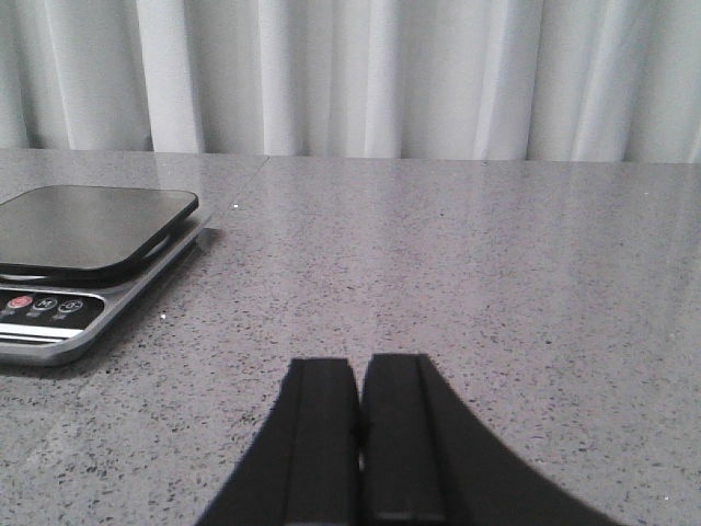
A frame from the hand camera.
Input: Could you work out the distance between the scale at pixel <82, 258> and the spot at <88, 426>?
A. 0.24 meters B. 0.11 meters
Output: B.
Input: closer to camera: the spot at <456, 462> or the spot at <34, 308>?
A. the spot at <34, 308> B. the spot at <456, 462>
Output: B.
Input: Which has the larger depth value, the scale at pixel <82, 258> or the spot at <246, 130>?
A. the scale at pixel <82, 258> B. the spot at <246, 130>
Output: B.
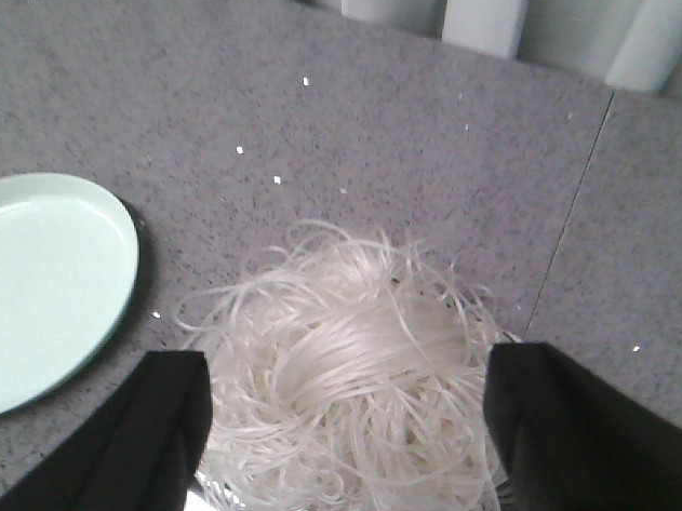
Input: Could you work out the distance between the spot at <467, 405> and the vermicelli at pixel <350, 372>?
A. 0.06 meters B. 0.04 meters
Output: A.
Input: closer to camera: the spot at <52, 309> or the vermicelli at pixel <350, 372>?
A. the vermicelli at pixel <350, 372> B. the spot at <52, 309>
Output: A.
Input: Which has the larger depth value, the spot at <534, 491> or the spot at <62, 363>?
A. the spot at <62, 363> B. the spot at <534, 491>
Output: A.
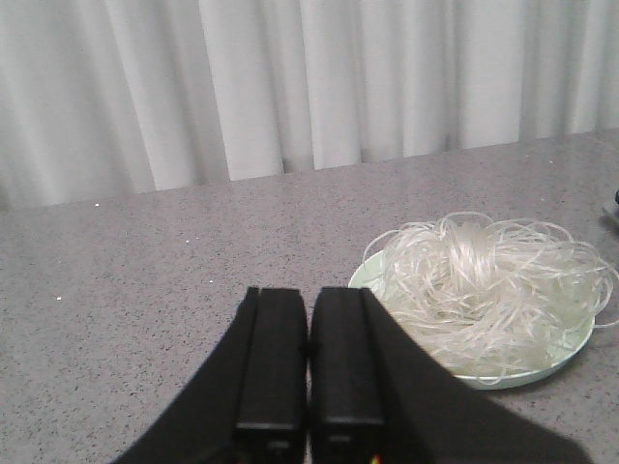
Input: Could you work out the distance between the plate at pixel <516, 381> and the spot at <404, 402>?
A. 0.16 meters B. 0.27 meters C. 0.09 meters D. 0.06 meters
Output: B.
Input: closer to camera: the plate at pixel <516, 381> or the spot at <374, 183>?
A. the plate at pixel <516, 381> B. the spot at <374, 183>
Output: A.
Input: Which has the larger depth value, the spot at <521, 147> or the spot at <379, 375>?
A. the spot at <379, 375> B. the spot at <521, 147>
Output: B.
